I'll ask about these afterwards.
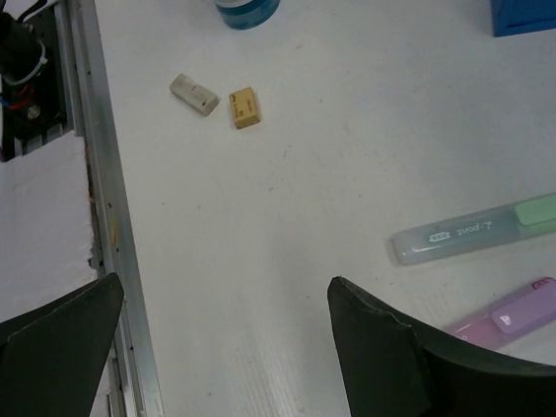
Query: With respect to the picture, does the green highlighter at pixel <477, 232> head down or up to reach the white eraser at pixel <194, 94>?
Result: Up.
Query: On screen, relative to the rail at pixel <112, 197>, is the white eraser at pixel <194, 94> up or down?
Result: Up.
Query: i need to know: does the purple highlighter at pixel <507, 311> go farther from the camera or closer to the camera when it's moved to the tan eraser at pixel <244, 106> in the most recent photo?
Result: Farther.
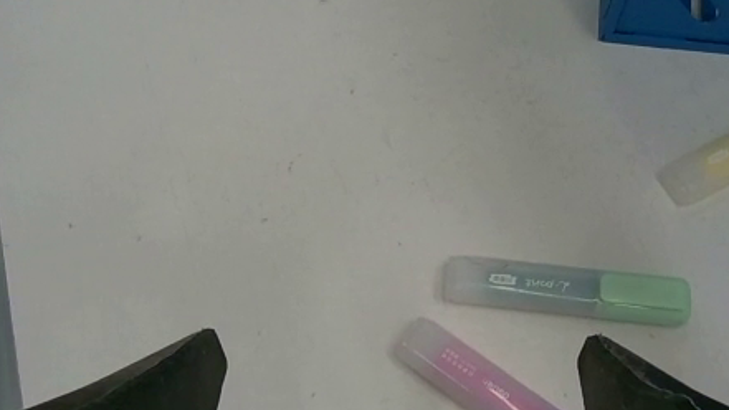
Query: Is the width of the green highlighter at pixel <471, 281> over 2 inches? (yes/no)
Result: No.
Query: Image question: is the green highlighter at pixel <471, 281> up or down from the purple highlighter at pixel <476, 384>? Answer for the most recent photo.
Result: Up.
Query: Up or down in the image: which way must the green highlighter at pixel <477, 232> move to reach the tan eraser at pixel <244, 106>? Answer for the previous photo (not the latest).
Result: Up.
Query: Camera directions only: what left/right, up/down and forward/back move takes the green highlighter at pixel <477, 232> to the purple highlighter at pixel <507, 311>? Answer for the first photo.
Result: Right: 0.2 inches, down: 1.9 inches, back: 0.9 inches.
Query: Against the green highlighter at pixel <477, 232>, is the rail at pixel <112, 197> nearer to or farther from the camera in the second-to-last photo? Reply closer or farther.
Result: Farther.
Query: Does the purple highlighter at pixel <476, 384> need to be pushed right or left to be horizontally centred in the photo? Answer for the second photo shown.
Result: Left.
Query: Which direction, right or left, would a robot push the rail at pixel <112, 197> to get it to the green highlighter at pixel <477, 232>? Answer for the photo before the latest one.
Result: Right.
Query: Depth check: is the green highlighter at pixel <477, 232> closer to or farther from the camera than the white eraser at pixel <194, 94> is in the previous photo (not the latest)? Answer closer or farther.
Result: Closer.
